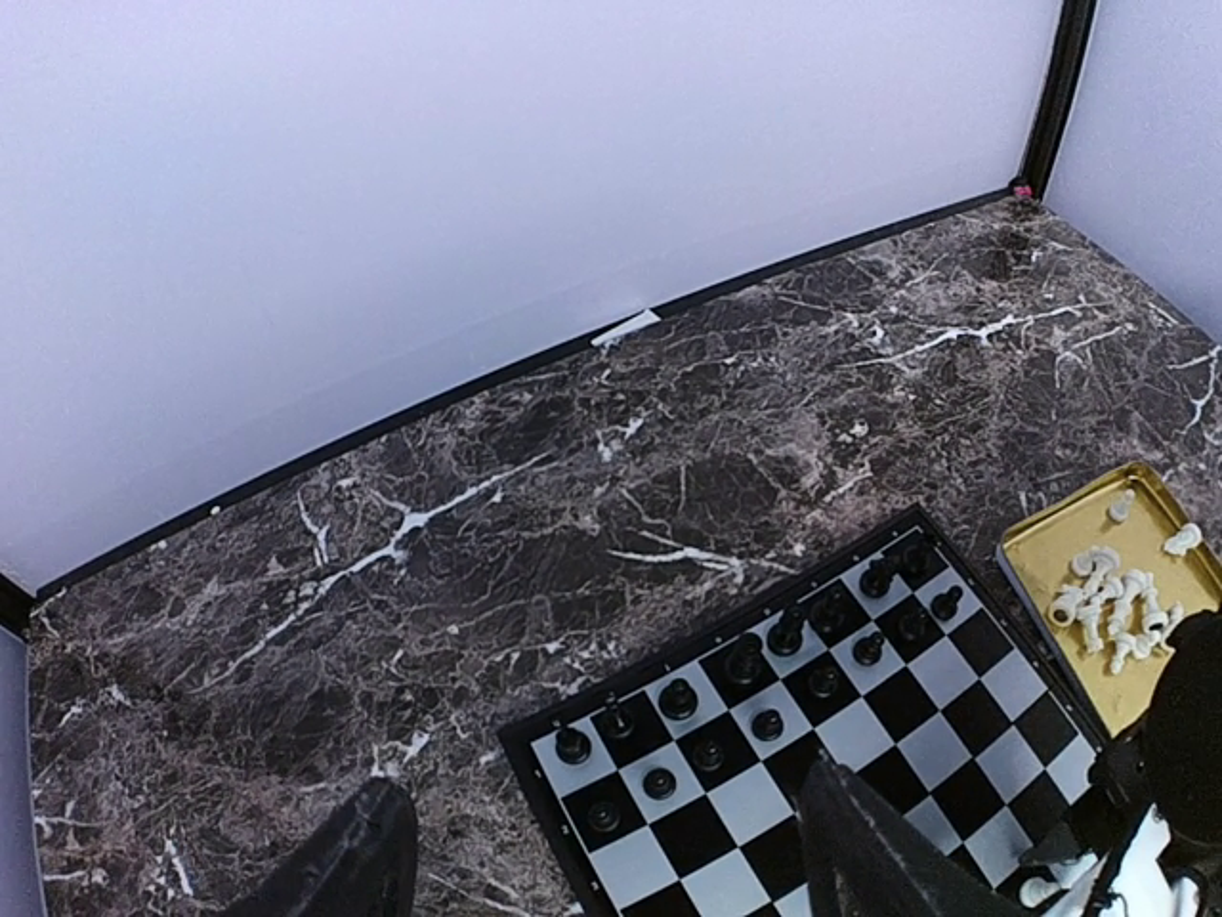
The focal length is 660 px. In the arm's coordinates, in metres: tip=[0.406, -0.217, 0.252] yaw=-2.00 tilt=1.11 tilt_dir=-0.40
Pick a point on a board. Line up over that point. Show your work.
Board: at (961, 726)
Spot straight below the gripper: (641, 878)
Error right in the image ≈ 0.171 m
Error up in the image ≈ 0.057 m
Image right, in the arm's axes = (cos(yaw), sin(yaw)) = (cos(-2.00), sin(-2.00)) = (-0.416, -0.909)
Image up, in the arm's axes = (-sin(yaw), cos(yaw)) = (0.909, -0.416)
Move = error right * image right + error up * image up = 0.171 * (-0.416, -0.909) + 0.057 * (0.909, -0.416) = (-0.019, -0.179) m
New position = tip + move = (0.406, -0.217) + (-0.019, -0.179) = (0.387, -0.396) m
Length of the move = sqrt((-0.019)^2 + (-0.179)^2) = 0.180 m
Lined up before moving (within 0.02 m)? 0.180 >= 0.02, so no
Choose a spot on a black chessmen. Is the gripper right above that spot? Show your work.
Black chessmen: at (569, 740)
Spot straight below the gripper: (641, 878)
Error right in the image ≈ -0.030 m
Error up in the image ≈ 0.066 m
Image right, in the arm's axes = (cos(yaw), sin(yaw)) = (cos(-2.00), sin(-2.00)) = (-0.416, -0.909)
Image up, in the arm's axes = (-sin(yaw), cos(yaw)) = (0.909, -0.416)
Move = error right * image right + error up * image up = -0.030 * (-0.416, -0.909) + 0.066 * (0.909, -0.416) = (0.072, 0.000) m
New position = tip + move = (0.406, -0.217) + (0.072, 0.000) = (0.478, -0.217) m
Length of the move = sqrt(0.072^2 + 0.000^2) = 0.072 m
Lined up (within 0.02 m)? 0.072 >= 0.02, so no
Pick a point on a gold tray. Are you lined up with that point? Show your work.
Gold tray: at (1037, 545)
Spot straight below the gripper: (641, 878)
Error right in the image ≈ 0.267 m
Error up in the image ≈ 0.166 m
Image right, in the arm's axes = (cos(yaw), sin(yaw)) = (cos(-2.00), sin(-2.00)) = (-0.416, -0.909)
Image up, in the arm's axes = (-sin(yaw), cos(yaw)) = (0.909, -0.416)
Move = error right * image right + error up * image up = 0.267 * (-0.416, -0.909) + 0.166 * (0.909, -0.416) = (0.040, -0.312) m
New position = tip + move = (0.406, -0.217) + (0.040, -0.312) = (0.446, -0.529) m
Length of the move = sqrt(0.040^2 + (-0.312)^2) = 0.315 m
Lined up (within 0.02 m)? 0.315 >= 0.02, so no
